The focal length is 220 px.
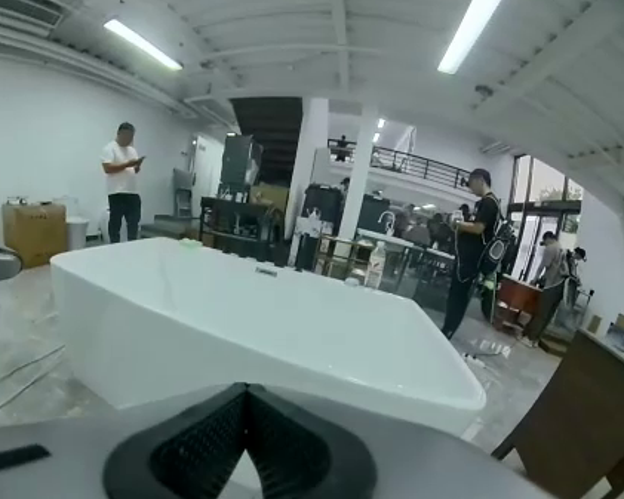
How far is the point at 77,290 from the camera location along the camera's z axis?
0.452 meters

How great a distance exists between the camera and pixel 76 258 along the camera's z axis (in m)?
0.549

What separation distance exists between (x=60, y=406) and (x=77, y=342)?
28.8 centimetres

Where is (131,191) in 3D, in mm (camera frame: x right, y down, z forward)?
(-2004, -746, 2023)

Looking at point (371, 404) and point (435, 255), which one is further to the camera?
point (435, 255)

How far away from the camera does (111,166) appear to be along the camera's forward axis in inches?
67.73

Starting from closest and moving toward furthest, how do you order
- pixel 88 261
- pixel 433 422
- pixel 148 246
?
pixel 433 422
pixel 88 261
pixel 148 246

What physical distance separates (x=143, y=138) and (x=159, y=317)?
4.216 metres

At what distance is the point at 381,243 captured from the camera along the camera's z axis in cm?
106.6

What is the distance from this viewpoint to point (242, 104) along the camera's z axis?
11.542 ft

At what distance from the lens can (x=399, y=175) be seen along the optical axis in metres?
7.480

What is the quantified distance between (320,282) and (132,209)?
8.147ft

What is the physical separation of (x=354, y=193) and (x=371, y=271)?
7.134 ft

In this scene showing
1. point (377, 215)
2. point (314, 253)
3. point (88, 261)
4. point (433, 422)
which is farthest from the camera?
point (377, 215)

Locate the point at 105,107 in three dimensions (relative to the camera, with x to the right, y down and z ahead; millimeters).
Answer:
(-2844, -2315, 2208)

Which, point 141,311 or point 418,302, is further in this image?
point 418,302

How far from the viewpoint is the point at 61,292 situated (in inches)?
18.39

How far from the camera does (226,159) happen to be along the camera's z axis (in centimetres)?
343.1

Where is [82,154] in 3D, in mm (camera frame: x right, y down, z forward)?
(-3068, -1517, 2034)

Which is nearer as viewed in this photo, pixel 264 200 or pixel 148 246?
pixel 148 246

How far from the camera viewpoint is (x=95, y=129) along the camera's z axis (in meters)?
2.141

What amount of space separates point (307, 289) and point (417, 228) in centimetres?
335.3

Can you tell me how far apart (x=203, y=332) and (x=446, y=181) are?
341.87 inches
